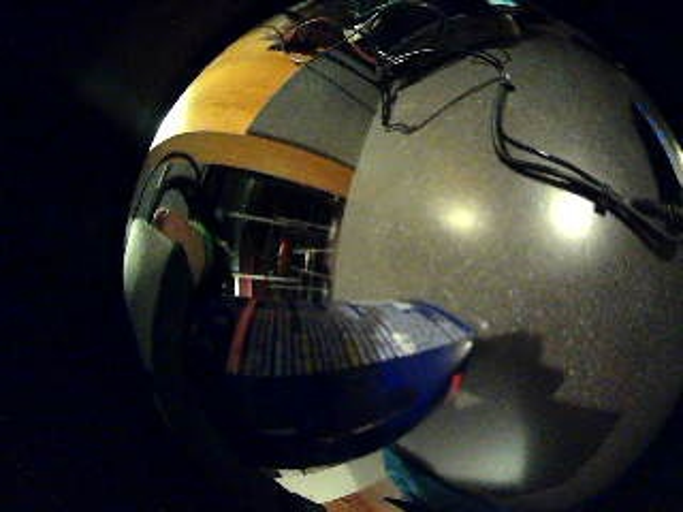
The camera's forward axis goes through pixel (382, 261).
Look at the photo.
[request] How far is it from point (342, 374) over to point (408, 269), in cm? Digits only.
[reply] 12.2
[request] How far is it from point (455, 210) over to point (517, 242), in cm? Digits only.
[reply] 5.7
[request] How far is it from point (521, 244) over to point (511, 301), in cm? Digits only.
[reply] 3.8
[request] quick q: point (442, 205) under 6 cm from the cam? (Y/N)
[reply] N
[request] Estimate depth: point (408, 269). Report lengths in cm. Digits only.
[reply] 16.4
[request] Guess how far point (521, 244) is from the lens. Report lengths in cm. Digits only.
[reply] 8.3
